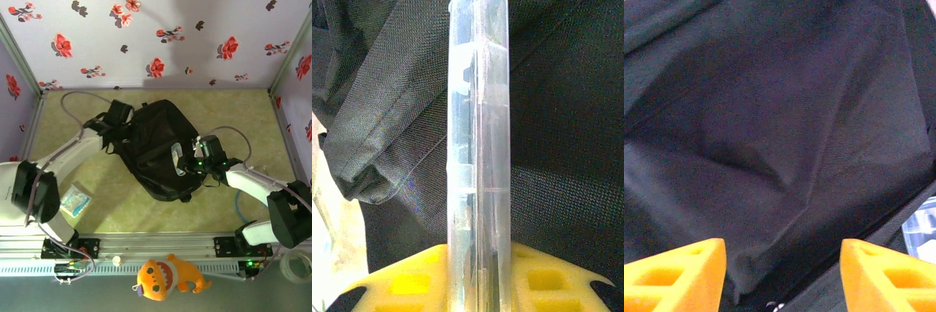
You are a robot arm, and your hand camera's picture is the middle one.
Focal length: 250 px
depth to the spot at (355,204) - 33.1 centimeters
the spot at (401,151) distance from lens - 15.9 centimeters
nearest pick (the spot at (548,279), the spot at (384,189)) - the spot at (548,279)
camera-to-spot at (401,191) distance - 16.7 centimeters
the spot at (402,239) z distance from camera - 17.2 centimeters
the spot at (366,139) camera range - 16.1 centimeters
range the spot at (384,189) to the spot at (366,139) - 3.9 centimeters
